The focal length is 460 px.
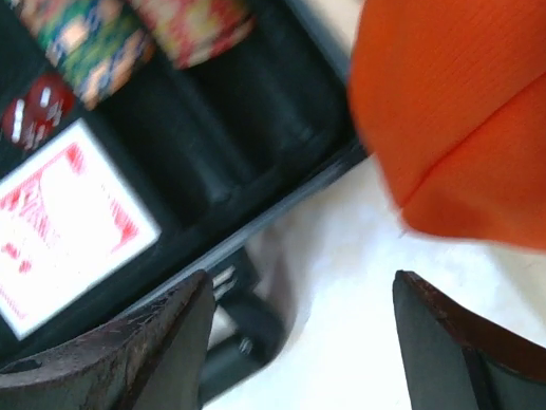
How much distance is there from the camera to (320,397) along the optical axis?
0.793 ft

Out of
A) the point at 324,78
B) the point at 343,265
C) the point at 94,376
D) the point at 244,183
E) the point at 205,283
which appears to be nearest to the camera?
the point at 94,376

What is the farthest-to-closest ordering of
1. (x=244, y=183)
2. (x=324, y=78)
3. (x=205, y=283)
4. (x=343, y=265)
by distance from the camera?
(x=343, y=265)
(x=244, y=183)
(x=324, y=78)
(x=205, y=283)

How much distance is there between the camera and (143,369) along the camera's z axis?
90 millimetres

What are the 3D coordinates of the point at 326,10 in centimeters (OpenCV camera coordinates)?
(2.1, -7.4, 17.3)

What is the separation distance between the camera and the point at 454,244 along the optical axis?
0.725ft

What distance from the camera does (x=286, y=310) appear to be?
240 millimetres

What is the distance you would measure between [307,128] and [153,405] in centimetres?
14.6

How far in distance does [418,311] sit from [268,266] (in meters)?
0.133

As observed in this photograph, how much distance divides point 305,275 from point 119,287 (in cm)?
9.1

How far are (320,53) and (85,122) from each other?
114 mm

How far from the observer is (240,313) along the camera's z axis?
20.8cm

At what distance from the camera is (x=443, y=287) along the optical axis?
0.741 ft

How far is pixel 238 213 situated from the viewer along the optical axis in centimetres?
19.7

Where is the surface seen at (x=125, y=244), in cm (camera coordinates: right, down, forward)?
(-6.9, 1.9, 22.2)

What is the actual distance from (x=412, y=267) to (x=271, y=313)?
0.075m

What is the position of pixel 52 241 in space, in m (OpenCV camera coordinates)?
(-0.105, 0.018, 0.228)

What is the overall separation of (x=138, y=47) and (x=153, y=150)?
0.163 ft

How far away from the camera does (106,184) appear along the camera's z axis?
22.1cm

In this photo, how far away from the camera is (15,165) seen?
232mm

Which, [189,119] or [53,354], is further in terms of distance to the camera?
[189,119]

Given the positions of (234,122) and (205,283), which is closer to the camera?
(205,283)
